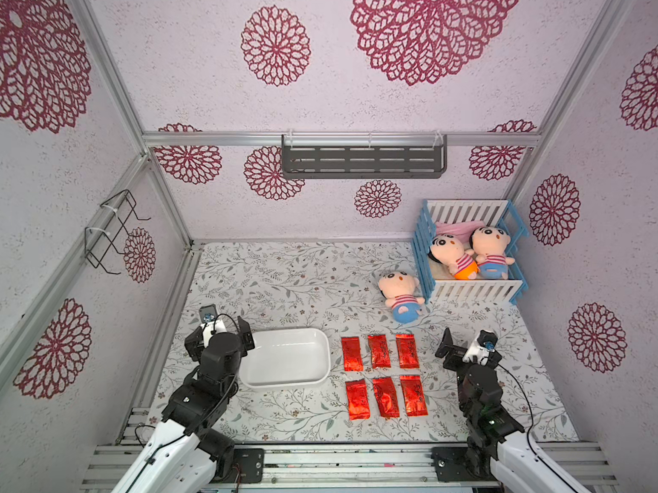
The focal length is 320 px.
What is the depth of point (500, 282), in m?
0.994
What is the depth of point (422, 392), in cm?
86.0
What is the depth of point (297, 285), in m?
1.114
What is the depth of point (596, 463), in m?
0.774
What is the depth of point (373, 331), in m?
0.989
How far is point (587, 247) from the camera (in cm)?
82.2
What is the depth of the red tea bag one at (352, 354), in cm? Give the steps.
Edges: (351, 336), (353, 371)
True size ≈ 10.4 cm
Apparent size = sqrt((353 - 351)^2 + (371 - 336)^2) = 35 px
Distance from the camera = focal length * true size / apparent size = 320 * 10.4 / 35 = 95.1 cm
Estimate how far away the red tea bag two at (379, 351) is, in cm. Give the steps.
Edges: (377, 335), (381, 367)
True size ≈ 9.2 cm
Apparent size = sqrt((381 - 377)^2 + (367 - 335)^2) = 32 px
Distance from the camera = focal length * true size / apparent size = 320 * 9.2 / 32 = 92.0 cm
